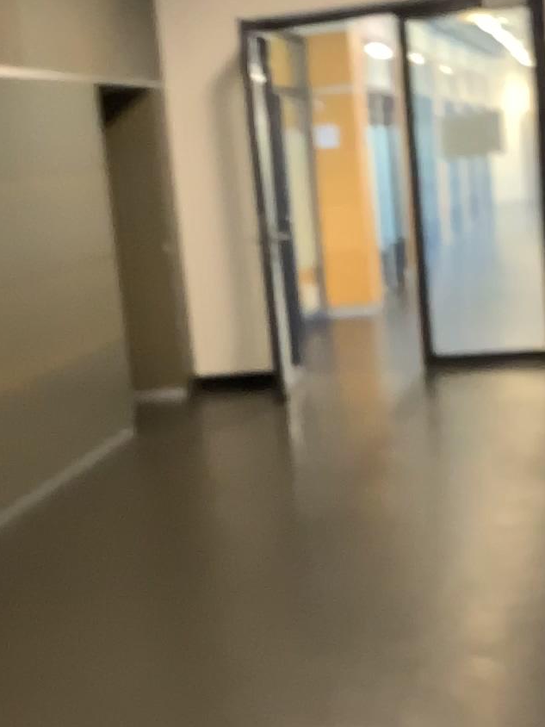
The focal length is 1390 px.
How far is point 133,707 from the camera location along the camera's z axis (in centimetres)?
404

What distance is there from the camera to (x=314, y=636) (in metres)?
4.45

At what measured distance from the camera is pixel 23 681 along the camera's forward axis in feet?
14.2

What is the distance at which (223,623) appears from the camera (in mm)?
4671

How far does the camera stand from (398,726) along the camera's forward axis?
3.72 m

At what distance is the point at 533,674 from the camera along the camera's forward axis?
3.98 metres
